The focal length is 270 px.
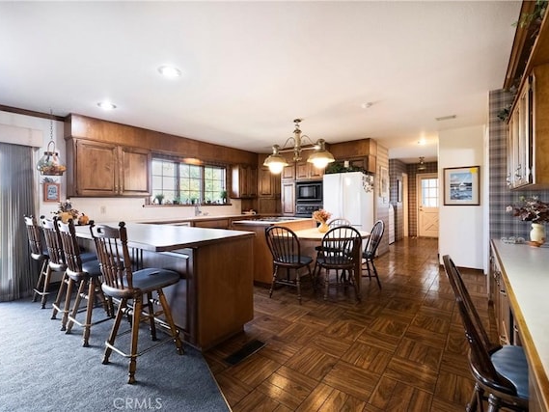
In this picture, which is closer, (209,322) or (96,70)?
(209,322)

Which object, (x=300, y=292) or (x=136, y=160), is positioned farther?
(x=136, y=160)

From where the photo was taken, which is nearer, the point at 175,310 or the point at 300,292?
the point at 175,310

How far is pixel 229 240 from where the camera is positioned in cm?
228

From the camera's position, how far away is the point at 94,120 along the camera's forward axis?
4.01m

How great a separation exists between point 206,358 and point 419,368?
1512 millimetres

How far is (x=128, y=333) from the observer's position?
2.40 meters

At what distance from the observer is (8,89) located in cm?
301

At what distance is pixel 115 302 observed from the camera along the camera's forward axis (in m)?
3.06

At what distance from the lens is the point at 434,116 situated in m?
3.90

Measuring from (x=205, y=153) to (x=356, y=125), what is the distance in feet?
9.87

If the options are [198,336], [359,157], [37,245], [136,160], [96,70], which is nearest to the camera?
[198,336]

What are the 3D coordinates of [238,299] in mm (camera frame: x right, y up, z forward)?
(-309, -815, 2390)

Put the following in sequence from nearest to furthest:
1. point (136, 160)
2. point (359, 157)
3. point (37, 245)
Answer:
1. point (37, 245)
2. point (136, 160)
3. point (359, 157)

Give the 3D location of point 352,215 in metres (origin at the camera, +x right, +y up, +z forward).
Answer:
(1.43, -0.18, 4.97)

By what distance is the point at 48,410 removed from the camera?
157cm

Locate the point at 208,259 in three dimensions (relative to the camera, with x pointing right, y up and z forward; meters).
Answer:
(-0.51, -0.41, 2.13)

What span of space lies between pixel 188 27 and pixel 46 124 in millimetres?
3188

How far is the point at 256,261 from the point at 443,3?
3.19 m

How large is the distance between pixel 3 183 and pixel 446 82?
17.3 ft

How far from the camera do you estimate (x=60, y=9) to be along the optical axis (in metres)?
1.77

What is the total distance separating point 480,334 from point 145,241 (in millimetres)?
2094

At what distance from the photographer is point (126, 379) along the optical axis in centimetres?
182
